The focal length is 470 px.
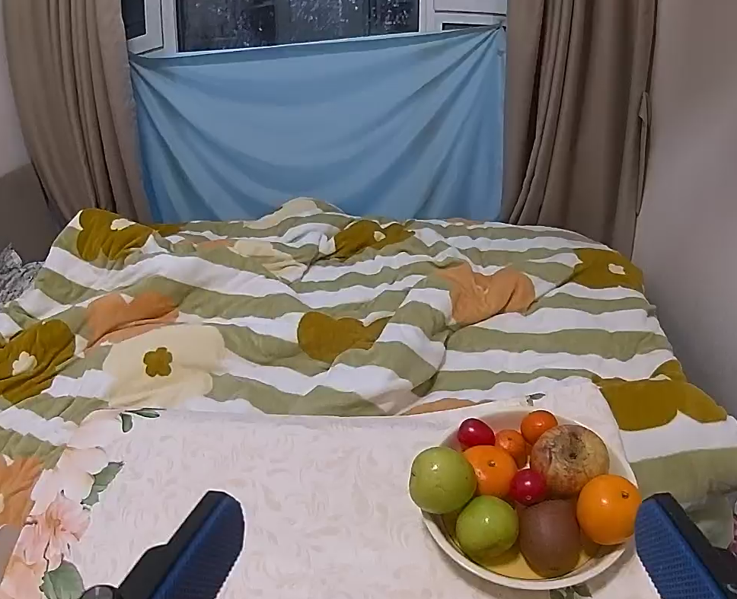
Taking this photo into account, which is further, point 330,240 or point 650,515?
point 330,240

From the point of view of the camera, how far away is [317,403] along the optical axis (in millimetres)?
716

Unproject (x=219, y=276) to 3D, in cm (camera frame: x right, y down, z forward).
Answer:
(-35.7, -6.1, 108.4)

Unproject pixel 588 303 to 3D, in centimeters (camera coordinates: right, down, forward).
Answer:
(48.9, -0.1, 96.6)

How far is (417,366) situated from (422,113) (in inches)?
40.19

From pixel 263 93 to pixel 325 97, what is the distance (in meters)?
0.217

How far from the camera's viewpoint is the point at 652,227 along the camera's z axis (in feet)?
3.916

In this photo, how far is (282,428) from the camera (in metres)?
0.499

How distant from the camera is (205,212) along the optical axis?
171.8 centimetres

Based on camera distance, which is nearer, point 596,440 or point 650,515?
point 650,515

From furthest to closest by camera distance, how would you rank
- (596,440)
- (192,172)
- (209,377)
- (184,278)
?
(192,172) > (184,278) > (209,377) > (596,440)

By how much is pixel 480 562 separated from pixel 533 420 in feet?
0.493

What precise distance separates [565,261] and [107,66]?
1.532 meters

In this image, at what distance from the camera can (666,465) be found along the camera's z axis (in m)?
0.516

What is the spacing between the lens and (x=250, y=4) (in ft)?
4.419

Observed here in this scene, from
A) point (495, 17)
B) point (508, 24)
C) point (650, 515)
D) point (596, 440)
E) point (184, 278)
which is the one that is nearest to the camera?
point (650, 515)

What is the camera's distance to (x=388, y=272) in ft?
3.748

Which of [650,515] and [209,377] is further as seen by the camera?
[209,377]

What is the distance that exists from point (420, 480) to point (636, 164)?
4.259ft

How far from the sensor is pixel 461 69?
1.398 meters

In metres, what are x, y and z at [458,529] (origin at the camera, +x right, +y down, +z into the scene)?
(0.068, 0.180, 0.331)

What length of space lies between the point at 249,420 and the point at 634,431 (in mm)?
520

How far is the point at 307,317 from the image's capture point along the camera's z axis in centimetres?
92.1
